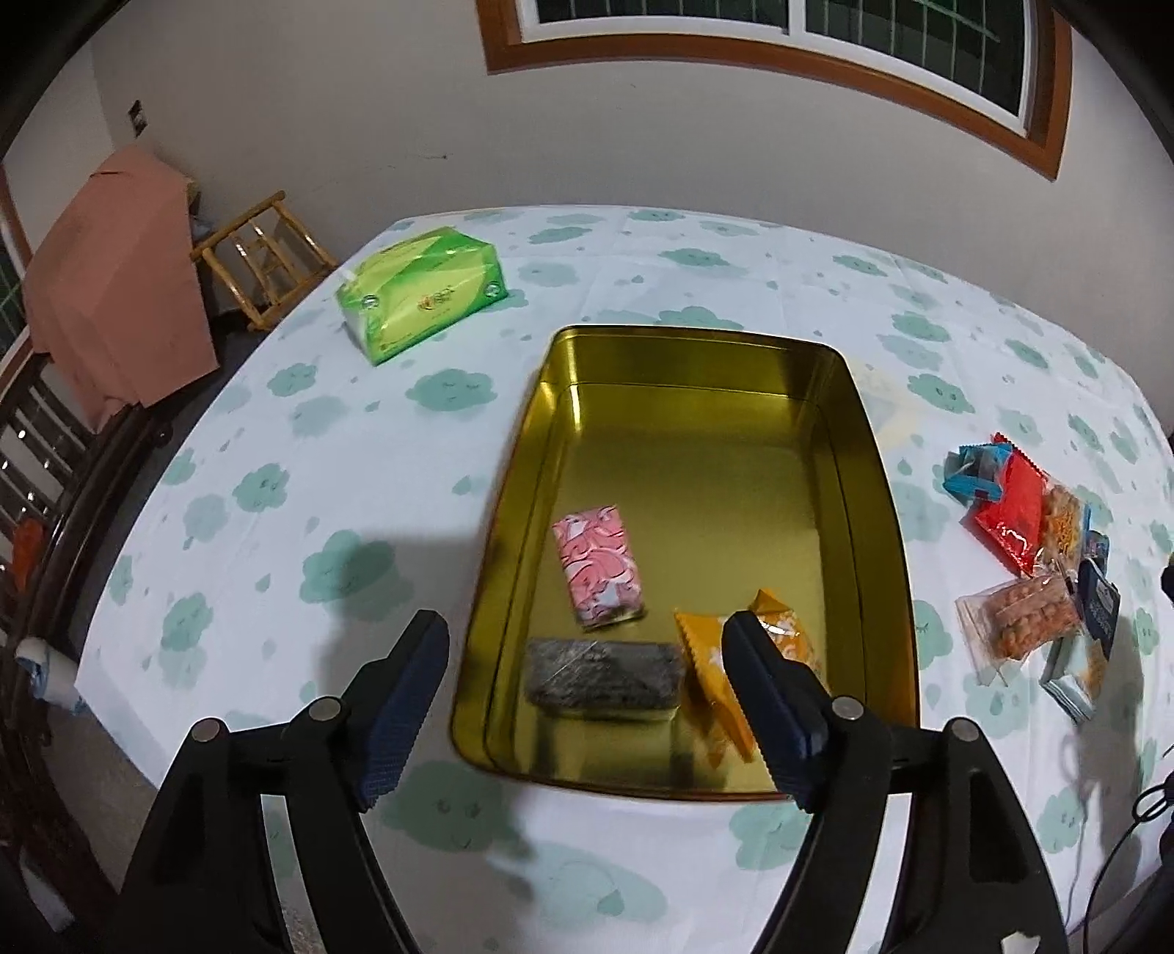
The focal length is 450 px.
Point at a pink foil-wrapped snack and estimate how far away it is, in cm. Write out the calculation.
Location: (601, 571)
Endpoints: (584, 511), (614, 621)
Size in the image = sqrt((614 - 584)^2 + (621 - 511)^2) = 114 px
Actual size ≈ 5.2 cm
Depth = focal length * actual size / size in the image = 450 * 5.2 / 114 = 20.5 cm
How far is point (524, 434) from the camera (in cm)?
21.3
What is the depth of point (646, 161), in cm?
90.5
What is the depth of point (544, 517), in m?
0.239
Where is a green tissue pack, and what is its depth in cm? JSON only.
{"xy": [417, 286], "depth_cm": 31.9}
